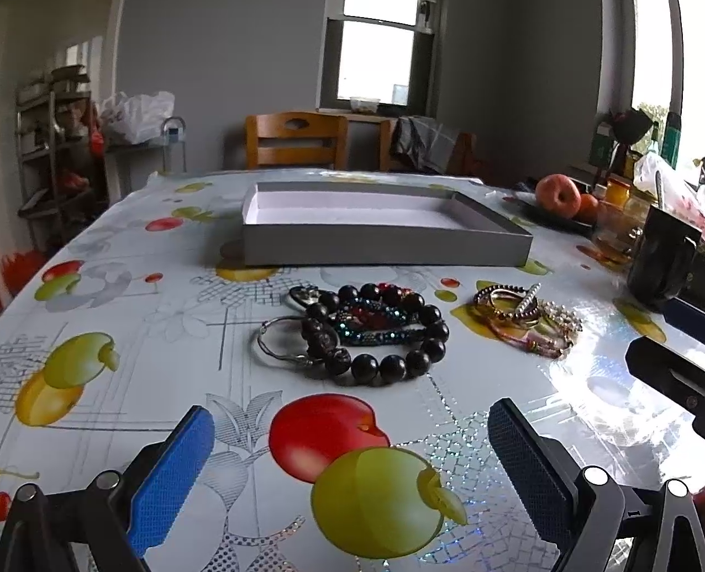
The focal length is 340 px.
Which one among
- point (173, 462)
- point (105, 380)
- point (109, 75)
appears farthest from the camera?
point (109, 75)

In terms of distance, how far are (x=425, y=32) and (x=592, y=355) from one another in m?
1.68

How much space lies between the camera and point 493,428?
0.338 ft

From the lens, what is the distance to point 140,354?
17.5cm

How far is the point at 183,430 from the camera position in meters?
0.09

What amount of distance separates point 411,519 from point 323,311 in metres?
0.13

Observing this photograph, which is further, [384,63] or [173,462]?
[384,63]

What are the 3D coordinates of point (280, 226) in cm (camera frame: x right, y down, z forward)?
(-5.8, -4.8, 26.9)

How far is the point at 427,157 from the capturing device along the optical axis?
4.302 feet

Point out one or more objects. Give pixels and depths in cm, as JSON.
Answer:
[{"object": "fruit-print cloth", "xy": [131, 334], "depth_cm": 19.1}, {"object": "shallow grey box", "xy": [380, 245], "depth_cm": 29.8}]

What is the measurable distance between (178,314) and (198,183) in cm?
48.6

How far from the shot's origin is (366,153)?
1.41 metres

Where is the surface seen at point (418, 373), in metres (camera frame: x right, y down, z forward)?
(0.036, 0.047, 0.178)

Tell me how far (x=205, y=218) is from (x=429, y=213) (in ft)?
1.03

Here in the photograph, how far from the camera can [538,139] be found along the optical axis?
1206 millimetres

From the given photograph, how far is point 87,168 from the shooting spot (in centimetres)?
200.3

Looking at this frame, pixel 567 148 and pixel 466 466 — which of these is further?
pixel 567 148

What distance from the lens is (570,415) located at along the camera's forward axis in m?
0.16
